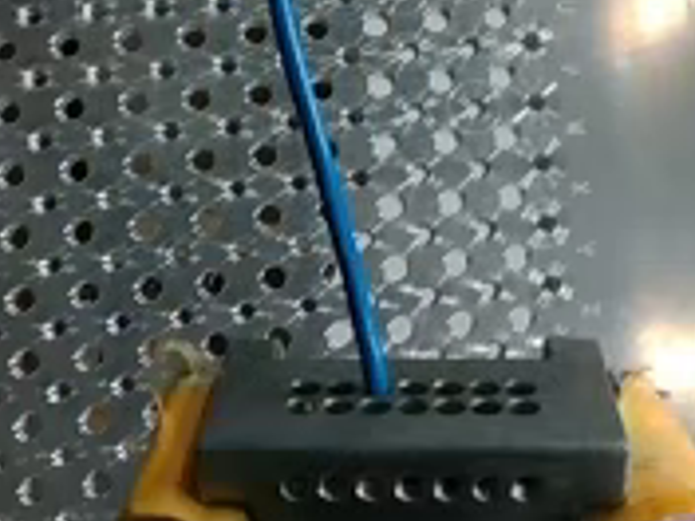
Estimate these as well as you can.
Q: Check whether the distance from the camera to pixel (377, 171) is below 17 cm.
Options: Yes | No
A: No
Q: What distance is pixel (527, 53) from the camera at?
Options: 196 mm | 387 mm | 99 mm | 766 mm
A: 387 mm
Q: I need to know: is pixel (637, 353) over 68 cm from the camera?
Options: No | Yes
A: No
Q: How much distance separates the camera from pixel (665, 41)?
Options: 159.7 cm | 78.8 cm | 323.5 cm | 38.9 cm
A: 38.9 cm
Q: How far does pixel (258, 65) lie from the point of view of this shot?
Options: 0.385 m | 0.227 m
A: 0.385 m
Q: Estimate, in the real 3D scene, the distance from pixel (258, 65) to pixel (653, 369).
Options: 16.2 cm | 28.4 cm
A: 16.2 cm
